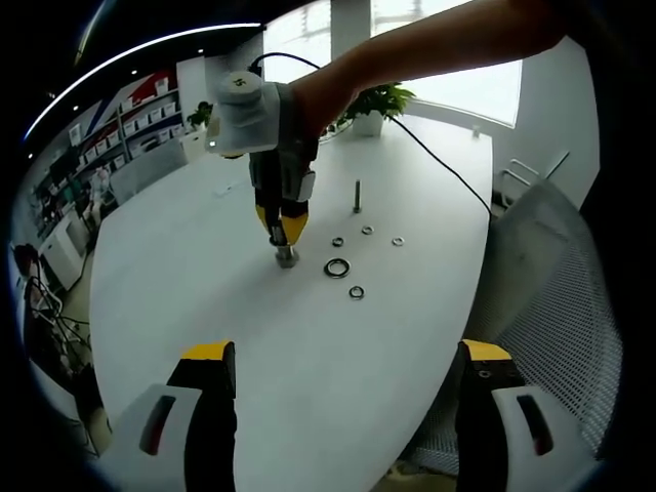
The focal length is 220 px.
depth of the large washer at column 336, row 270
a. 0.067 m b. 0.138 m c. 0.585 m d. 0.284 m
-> d.
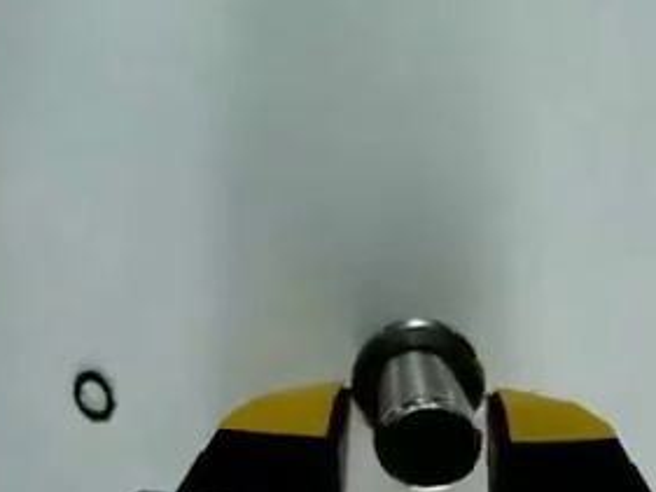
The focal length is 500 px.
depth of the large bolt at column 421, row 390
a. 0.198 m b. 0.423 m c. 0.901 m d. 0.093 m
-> d.
